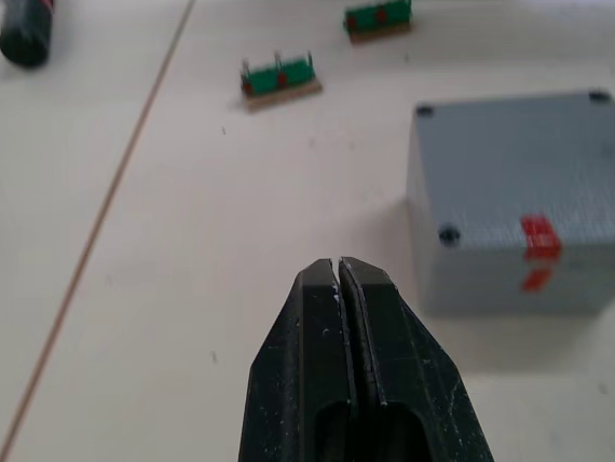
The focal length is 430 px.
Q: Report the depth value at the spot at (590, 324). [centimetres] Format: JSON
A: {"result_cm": 17.4}
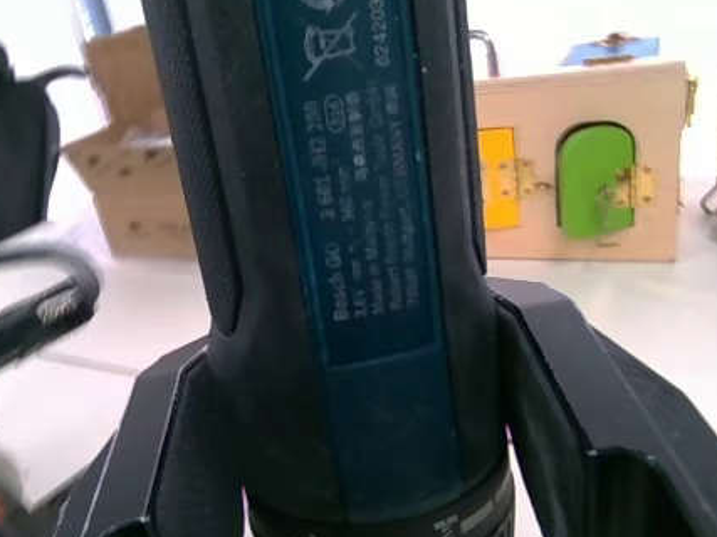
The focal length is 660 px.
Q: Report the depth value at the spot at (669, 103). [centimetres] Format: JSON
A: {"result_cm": 41.3}
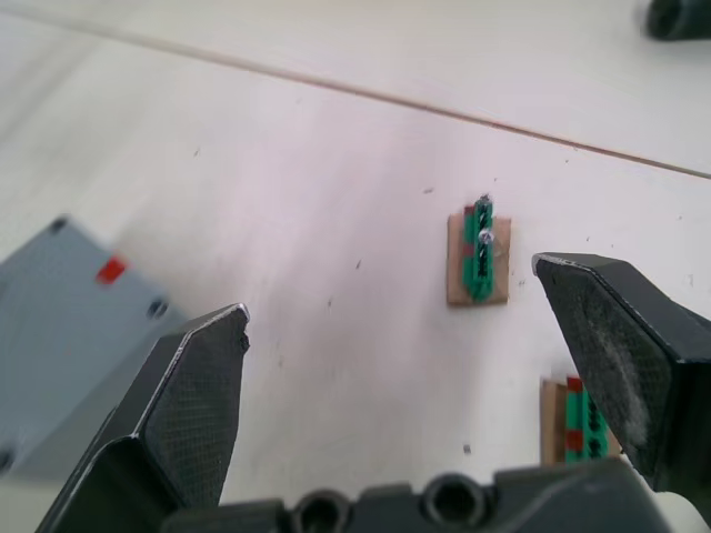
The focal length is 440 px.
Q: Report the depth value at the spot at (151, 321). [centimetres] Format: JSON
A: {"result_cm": 13.6}
